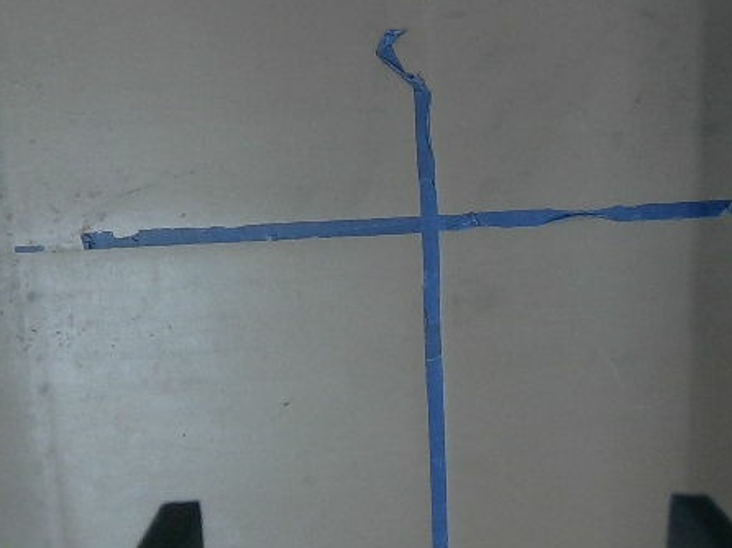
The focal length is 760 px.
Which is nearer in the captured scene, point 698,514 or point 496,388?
point 698,514

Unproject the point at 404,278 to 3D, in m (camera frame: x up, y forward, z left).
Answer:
(-0.002, 0.461, -0.023)

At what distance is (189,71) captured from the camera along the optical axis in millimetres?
436

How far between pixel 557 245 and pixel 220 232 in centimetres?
20.2

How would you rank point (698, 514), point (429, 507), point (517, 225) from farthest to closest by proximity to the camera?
point (429, 507) > point (517, 225) > point (698, 514)

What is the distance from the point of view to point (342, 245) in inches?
18.01

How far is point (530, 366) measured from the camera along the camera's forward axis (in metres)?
0.472

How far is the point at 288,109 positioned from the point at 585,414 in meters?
0.262

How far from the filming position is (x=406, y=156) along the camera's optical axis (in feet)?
1.457

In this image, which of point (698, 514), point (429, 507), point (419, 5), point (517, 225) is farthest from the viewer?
point (429, 507)

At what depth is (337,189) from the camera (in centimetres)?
45.0

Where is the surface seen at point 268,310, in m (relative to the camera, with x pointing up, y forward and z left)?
(-0.022, 0.468, 0.060)

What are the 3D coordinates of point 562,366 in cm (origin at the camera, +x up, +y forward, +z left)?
(-5.7, 47.1, -12.1)

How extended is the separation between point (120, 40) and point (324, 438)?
0.270 meters

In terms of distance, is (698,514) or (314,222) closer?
(698,514)

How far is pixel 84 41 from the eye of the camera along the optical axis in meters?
0.434

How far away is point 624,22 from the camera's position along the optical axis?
423 millimetres

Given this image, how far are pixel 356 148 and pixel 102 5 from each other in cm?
16.6

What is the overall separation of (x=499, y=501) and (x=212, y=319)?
0.711ft

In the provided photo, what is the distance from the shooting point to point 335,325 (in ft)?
1.540

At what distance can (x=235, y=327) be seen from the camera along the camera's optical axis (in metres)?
0.471

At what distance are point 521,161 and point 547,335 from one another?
10.9 cm

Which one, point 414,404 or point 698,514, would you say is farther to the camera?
point 414,404
